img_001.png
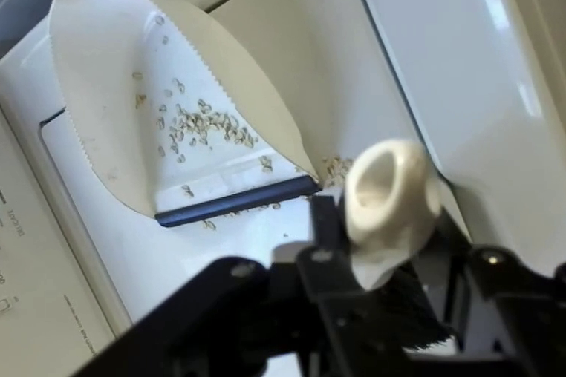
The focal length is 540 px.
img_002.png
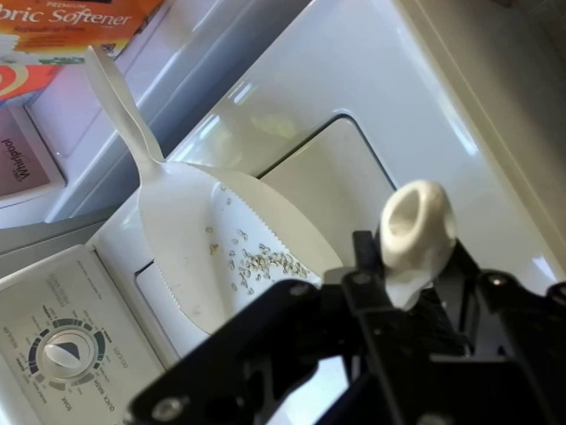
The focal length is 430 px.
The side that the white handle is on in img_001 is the right.
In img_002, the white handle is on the right.
